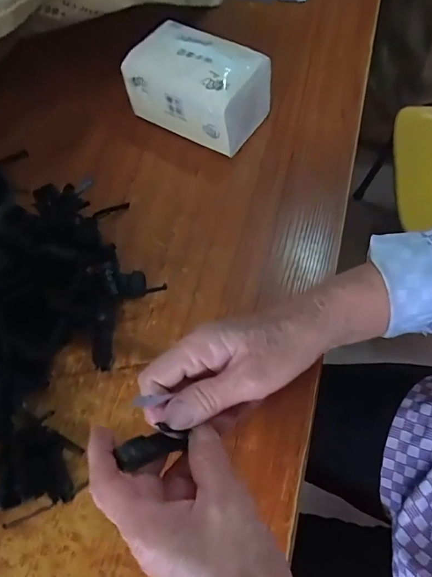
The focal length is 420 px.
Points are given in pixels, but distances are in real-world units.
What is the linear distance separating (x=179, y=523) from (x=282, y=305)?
0.448 feet

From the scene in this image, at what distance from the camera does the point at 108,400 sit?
0.35m

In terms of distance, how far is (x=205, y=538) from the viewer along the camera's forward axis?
7.94 inches

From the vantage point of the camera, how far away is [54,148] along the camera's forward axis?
0.48 meters

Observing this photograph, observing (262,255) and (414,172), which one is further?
(414,172)

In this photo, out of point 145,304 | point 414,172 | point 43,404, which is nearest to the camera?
point 43,404

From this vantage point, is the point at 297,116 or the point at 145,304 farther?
the point at 297,116

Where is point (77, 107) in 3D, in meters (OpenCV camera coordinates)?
(-0.163, -0.214, 0.505)

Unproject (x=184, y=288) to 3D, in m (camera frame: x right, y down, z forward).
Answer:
(-0.029, 0.000, 0.387)

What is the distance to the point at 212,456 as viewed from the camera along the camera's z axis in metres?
0.24

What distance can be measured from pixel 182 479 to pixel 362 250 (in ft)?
2.91

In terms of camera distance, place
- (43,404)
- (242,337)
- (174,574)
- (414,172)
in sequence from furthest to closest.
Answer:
(414,172) → (43,404) → (242,337) → (174,574)

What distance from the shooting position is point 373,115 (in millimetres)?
1037

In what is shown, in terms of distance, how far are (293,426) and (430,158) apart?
768mm

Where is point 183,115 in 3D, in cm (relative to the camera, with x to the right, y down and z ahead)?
(-3.3, -17.9, 44.1)

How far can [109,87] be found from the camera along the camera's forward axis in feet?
1.64

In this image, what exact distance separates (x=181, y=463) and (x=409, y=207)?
906mm

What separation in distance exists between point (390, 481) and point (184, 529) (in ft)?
0.93

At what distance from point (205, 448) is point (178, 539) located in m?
0.05

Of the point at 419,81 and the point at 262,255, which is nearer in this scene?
the point at 262,255

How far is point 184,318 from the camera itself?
1.218 ft

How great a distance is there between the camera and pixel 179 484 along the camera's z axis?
259 millimetres

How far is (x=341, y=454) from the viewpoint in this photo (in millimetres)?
468
